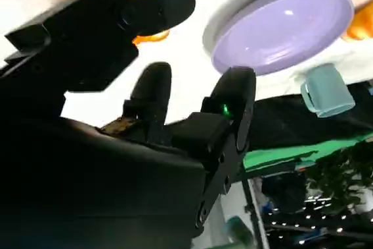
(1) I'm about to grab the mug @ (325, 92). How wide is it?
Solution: around 87 millimeters
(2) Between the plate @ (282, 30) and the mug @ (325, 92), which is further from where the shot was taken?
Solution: the mug
